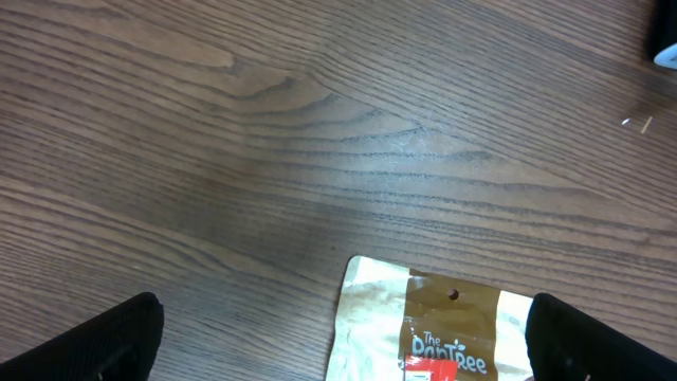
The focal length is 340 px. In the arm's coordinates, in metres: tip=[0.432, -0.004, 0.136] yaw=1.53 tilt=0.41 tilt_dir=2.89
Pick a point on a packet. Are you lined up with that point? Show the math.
Packet: pixel (415, 313)
Spot straight below the gripper: (320, 227)
Error right in the image ~ 0.068 m
Error up in the image ~ -0.062 m
Image right, in the arm's axes = (cos(yaw), sin(yaw)) = (cos(1.53), sin(1.53)) = (0.041, 0.999)
Image up, in the arm's axes = (-sin(yaw), cos(yaw)) = (-0.999, 0.041)
Move = error right * image right + error up * image up = 0.068 * (0.041, 0.999) + (-0.062) * (-0.999, 0.041) = (0.065, 0.065) m
Target = tip + move = (0.432, -0.004) + (0.065, 0.065) = (0.497, 0.061) m
Distance to move = sqrt(0.065**2 + 0.065**2) = 0.092 m
Lined up (within 0.02 m)? 0.092 >= 0.02, so no
